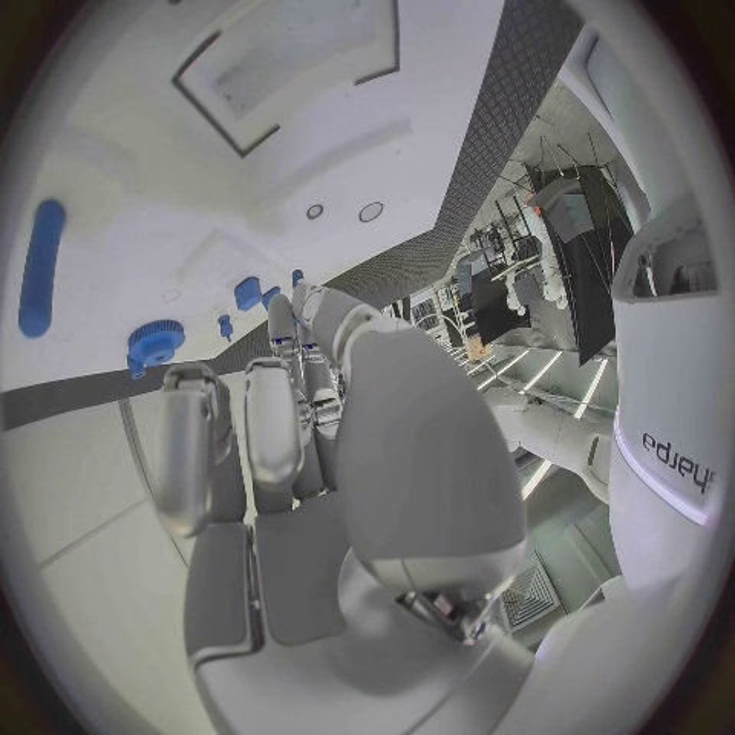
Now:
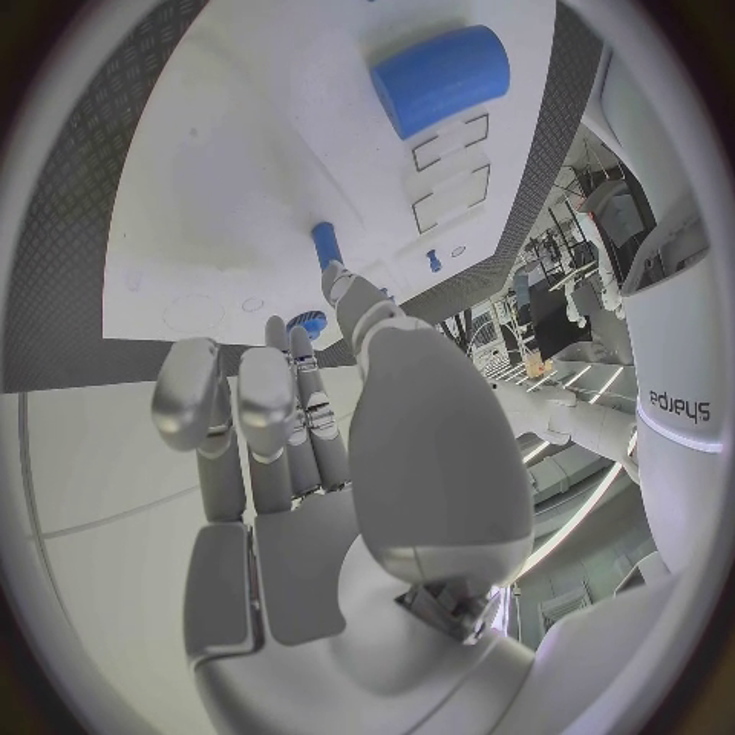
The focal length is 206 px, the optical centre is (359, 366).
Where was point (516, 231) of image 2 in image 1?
[458, 220]
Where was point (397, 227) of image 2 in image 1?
[275, 213]
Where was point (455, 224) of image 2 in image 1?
[368, 205]
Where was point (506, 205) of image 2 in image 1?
[443, 184]
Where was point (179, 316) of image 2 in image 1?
[49, 355]
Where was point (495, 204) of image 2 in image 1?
[427, 180]
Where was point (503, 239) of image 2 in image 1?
[440, 227]
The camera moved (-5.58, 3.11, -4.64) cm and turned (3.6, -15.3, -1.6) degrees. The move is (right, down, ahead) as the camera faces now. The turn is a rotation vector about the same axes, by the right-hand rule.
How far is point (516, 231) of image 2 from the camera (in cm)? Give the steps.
In image 1: (458, 220)
Lens distortion: too large to triangulate
Depth ≈ 24.9 cm
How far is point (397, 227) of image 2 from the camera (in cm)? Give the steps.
In image 1: (275, 213)
Lens distortion: too large to triangulate
Depth ≈ 17.6 cm
